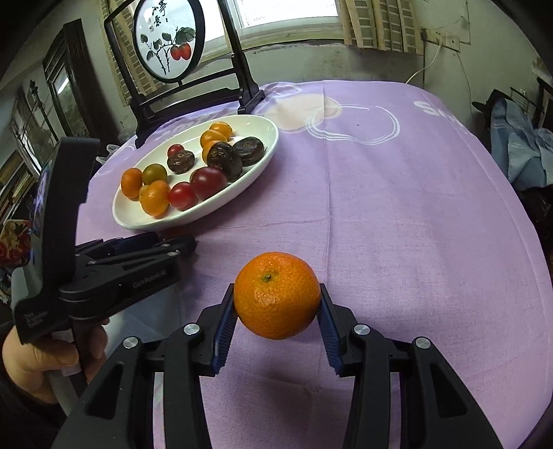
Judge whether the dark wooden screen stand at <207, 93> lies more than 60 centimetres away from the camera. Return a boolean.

false

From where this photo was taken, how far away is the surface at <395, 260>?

15 centimetres from the camera.

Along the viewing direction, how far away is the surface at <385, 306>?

It's 13 centimetres away.

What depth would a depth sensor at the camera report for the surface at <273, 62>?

I'd estimate 78 centimetres.

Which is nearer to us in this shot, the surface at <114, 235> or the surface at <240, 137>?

That would be the surface at <114, 235>.

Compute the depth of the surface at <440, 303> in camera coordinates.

Around 12 centimetres.

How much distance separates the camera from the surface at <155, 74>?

Approximately 38 centimetres.

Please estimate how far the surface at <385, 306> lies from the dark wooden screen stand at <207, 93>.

Around 55 centimetres, point to point.

